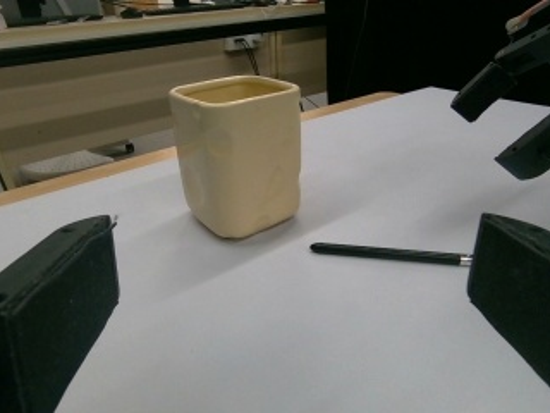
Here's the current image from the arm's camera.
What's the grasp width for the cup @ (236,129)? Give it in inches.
3.7 in
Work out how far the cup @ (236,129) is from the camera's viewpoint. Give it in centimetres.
24.6 cm
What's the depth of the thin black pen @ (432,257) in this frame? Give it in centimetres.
25.6 cm
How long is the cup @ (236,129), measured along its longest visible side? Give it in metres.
0.133 m
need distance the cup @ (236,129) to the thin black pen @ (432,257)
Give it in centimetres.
16.0 cm
